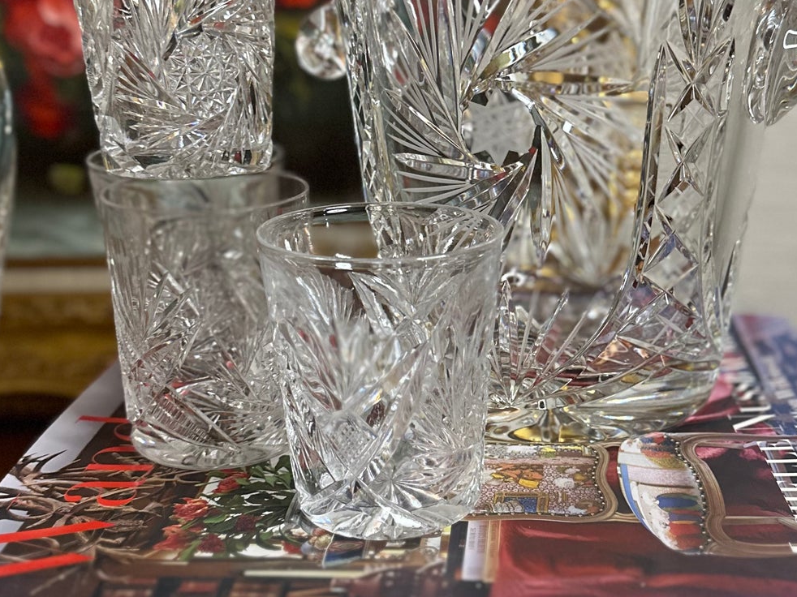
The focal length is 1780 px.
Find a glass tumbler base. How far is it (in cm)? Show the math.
Pixel: (200, 453)
Endpoints: (135, 448), (283, 454)
Apparent span = sqrt((283 - 135)^2 + (454 - 448)^2) = 148 px
Physical span ≈ 5.2 cm
Depth = focal length * physical span / apparent span = 1780 * 5.2 / 148 = 62.5 cm
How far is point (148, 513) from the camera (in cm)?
58.9
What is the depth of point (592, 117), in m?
0.64
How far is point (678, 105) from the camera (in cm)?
60.7
